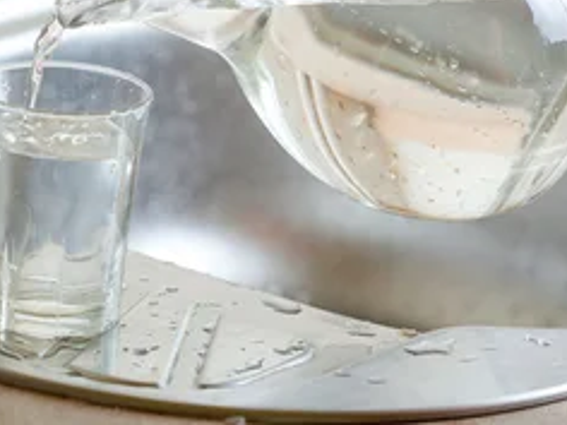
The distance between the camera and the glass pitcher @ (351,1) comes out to 132cm.
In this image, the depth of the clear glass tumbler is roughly 129cm.
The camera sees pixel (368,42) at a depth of 131cm.
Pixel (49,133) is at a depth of 129cm.
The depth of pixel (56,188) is 129cm.
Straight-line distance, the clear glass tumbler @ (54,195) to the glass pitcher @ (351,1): 13cm.
